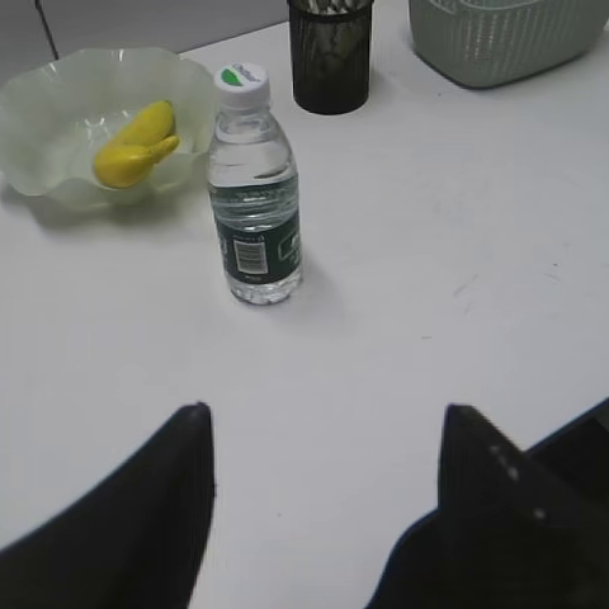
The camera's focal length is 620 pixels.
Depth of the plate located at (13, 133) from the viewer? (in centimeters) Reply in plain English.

In this image, the depth of the plate located at (13, 133) is roughly 55.9 centimeters.

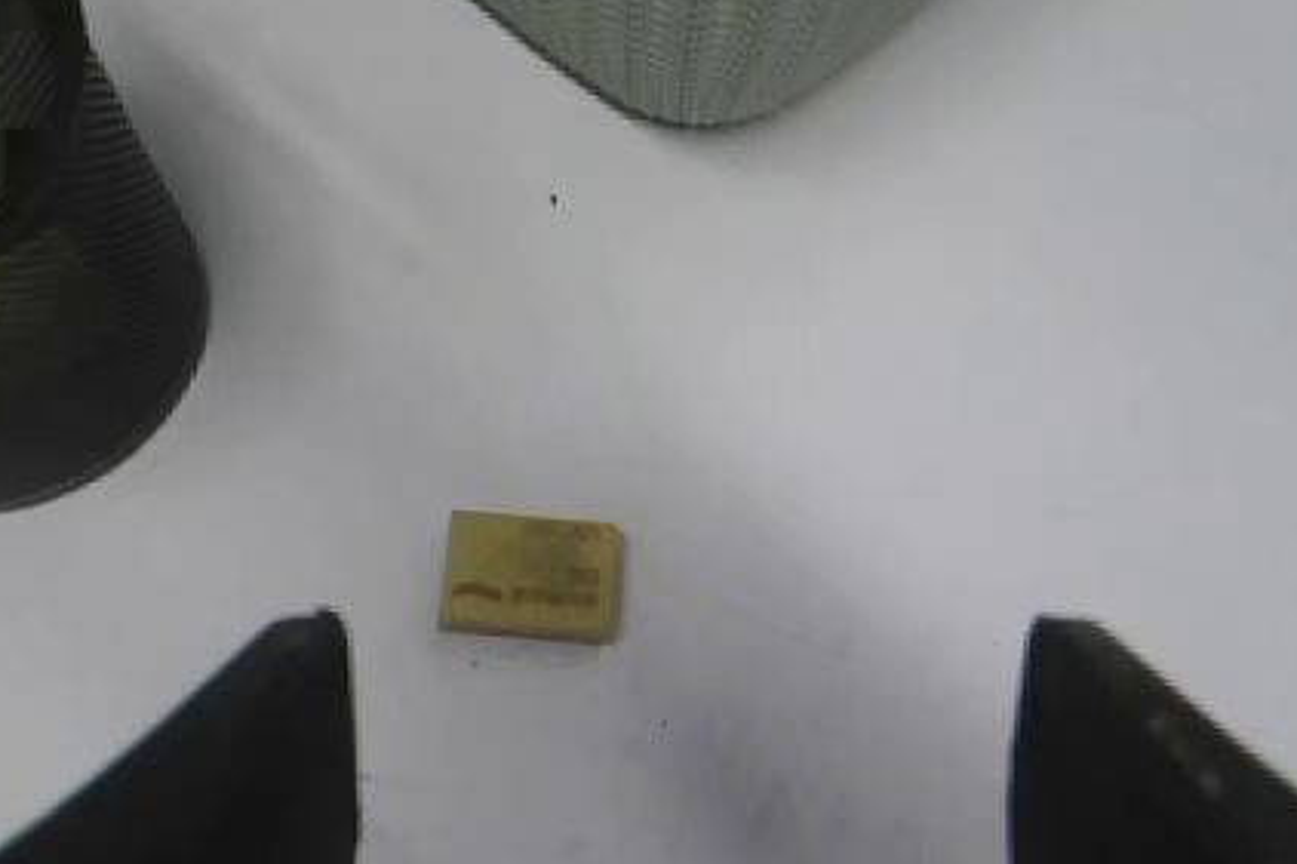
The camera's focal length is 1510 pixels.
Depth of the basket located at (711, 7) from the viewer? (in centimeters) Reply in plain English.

In this image, the depth of the basket located at (711, 7) is roughly 25.5 centimeters.

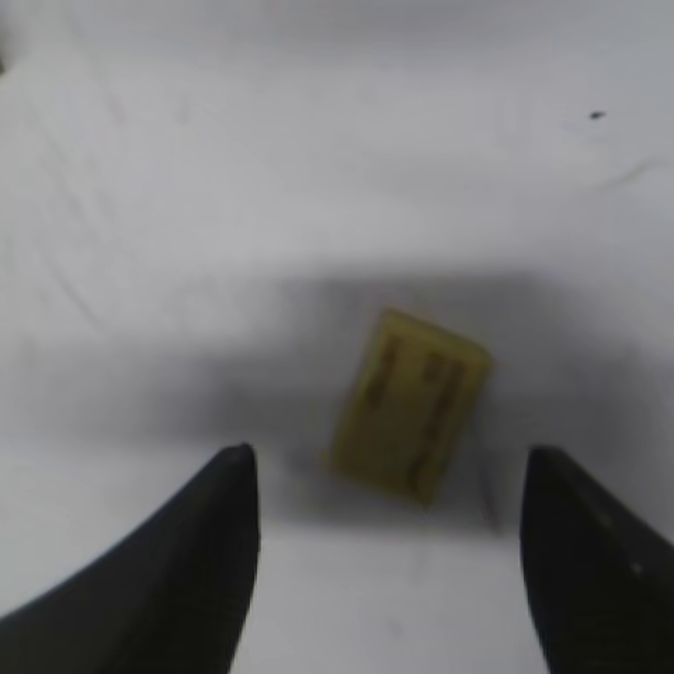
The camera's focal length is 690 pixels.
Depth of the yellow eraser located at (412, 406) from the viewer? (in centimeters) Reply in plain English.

In this image, the depth of the yellow eraser located at (412, 406) is roughly 13.6 centimeters.

